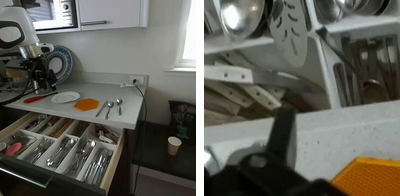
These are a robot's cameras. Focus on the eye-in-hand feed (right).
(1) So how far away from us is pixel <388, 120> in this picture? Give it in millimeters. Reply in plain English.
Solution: Relative to the camera, pixel <388, 120> sits at a depth of 448 mm.
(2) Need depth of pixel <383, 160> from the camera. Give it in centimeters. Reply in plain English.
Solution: Pixel <383, 160> appears at a camera distance of 47.9 cm.
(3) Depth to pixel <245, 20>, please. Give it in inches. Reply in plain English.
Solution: Pixel <245, 20> is at a depth of 19.8 in.
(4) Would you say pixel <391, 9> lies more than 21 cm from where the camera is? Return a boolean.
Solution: true
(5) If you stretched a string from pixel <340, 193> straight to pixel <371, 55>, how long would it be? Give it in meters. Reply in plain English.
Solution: Pixel <371, 55> lies at a distance from pixel <340, 193> of about 0.491 m.
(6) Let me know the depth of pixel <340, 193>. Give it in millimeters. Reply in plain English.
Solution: From the lens, pixel <340, 193> is about 95 mm away.
